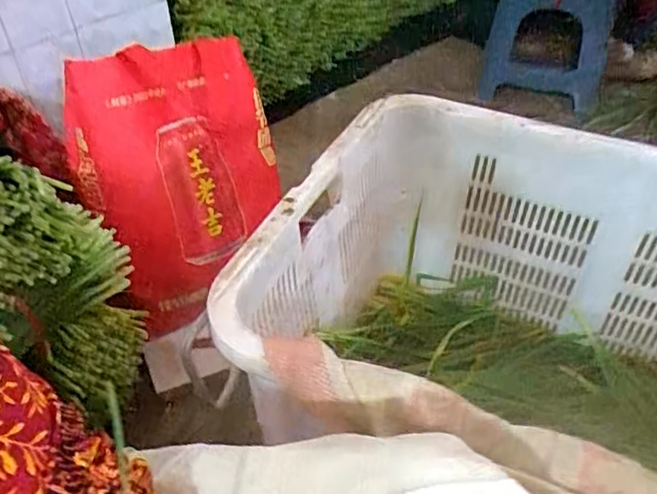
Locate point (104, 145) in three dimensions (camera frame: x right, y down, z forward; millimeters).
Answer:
(-282, -127, 736)

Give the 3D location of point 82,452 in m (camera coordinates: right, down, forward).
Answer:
(-0.124, 0.103, 0.293)

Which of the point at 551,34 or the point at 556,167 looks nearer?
the point at 556,167

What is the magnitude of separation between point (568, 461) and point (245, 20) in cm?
119.8

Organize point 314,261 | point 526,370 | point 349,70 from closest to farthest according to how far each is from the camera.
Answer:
point 314,261 < point 526,370 < point 349,70

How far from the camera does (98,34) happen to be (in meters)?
1.117

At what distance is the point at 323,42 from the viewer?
1.645m

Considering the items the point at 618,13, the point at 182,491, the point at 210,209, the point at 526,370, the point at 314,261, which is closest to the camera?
the point at 182,491

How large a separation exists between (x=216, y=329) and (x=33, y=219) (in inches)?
8.80

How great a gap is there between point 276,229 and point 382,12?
1.462m

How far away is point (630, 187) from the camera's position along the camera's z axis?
706mm

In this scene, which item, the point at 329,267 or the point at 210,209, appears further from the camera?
the point at 210,209

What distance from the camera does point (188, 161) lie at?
0.823 metres

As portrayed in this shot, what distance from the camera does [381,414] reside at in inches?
16.40

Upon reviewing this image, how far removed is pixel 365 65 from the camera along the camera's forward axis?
6.088 ft

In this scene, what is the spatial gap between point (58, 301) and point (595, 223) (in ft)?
2.122

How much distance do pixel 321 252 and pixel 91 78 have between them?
0.350m

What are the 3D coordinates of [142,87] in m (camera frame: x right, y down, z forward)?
(-0.230, -0.197, 0.723)

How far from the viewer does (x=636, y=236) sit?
74.1 centimetres

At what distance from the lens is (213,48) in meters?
0.849

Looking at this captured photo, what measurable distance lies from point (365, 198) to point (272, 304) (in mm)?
259

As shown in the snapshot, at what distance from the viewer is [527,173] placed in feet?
2.515

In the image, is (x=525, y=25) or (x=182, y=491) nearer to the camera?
(x=182, y=491)
